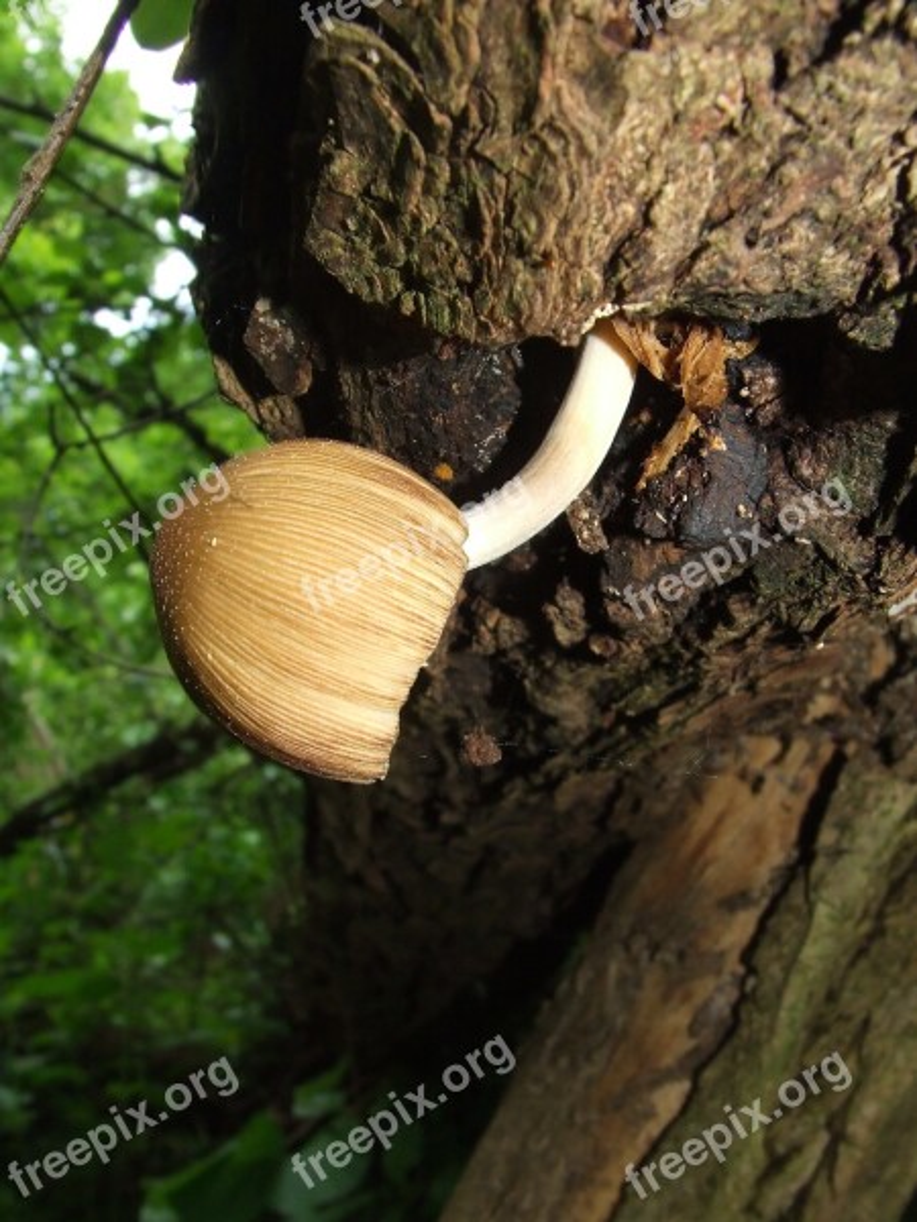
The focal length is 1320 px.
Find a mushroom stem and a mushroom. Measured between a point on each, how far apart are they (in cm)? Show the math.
Mushroom stem: at (559, 453), depth: about 12.9 cm
Mushroom: at (351, 575), depth: about 12.2 cm
Gap across the image: about 2.3 cm
Depth gap = 12.9 - 12.2 = 0.7 cm
Straight-line distance = sqrt(gap across the image^2 + depth gap^2) = sqrt(2.3^2 + 0.7^2) = 2.4 cm
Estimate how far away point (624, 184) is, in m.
0.11
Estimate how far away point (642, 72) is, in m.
0.10
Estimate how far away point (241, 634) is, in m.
0.12
